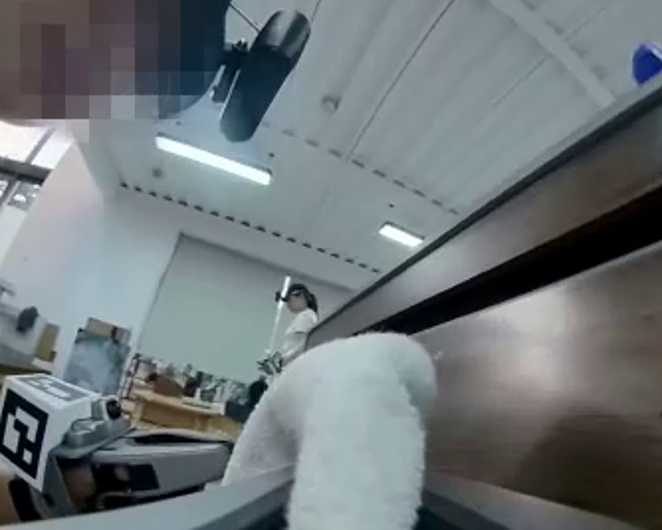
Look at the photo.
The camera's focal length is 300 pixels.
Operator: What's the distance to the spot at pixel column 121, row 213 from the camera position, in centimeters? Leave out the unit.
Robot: 417.9
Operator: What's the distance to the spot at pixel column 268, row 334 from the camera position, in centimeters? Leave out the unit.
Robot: 445.3
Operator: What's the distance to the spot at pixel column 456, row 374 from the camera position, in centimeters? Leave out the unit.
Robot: 19.0
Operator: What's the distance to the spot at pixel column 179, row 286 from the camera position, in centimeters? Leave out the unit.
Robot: 422.0
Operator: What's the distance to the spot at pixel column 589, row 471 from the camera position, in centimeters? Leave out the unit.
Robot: 8.5
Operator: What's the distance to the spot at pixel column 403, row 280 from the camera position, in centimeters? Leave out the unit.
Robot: 30.0
